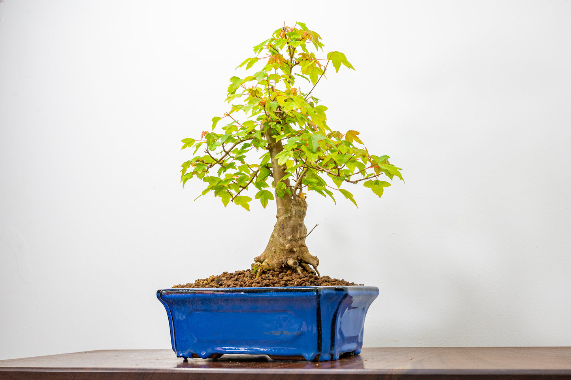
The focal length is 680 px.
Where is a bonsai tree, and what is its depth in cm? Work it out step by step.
Pixel: (283, 144)
Edge pixels: (283, 25), (285, 265)
Size in pixels = √((285 − 283)² + (265 − 25)²) = 240 px
Actual size ≈ 28.8 cm
Depth = focal length × actual size / size in pixels = 680 × 28.8 / 240 = 81.6 cm
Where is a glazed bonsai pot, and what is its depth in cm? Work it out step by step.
Pixel: (268, 322)
Edge pixels: (168, 322), (364, 320)
Size in pixels = √((364 − 168)² + (322 − 320)²) = 196 px
Actual size ≈ 20.8 cm
Depth = focal length × actual size / size in pixels = 680 × 20.8 / 196 = 72.2 cm
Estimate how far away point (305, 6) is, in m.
1.090
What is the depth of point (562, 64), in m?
0.951
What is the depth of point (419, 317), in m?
0.951
